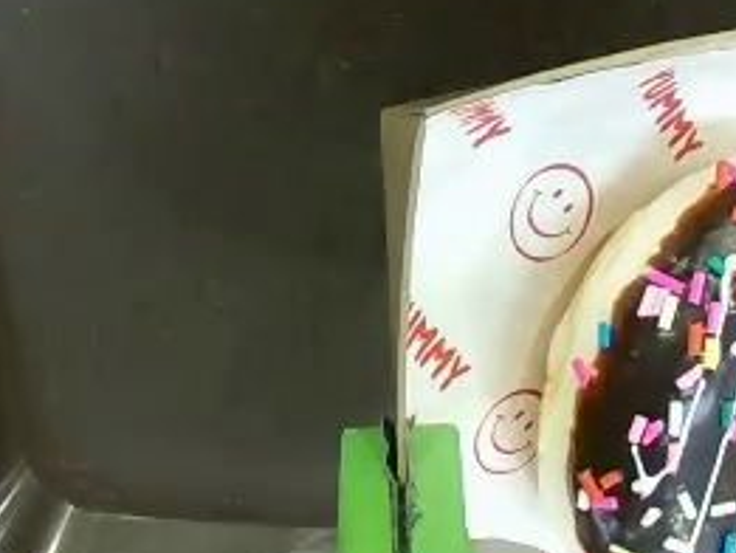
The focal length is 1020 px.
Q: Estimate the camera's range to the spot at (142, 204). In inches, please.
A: 10.1 inches.
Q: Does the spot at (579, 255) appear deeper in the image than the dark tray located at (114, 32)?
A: nope
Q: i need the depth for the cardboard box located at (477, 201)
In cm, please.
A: It's roughly 15.3 centimeters from the lens.
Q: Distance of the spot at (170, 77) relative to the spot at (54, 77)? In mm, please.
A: It's about 30 millimeters.
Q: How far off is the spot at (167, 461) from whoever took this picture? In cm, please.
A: The depth is 29.6 centimeters.
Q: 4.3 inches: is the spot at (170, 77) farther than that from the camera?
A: yep
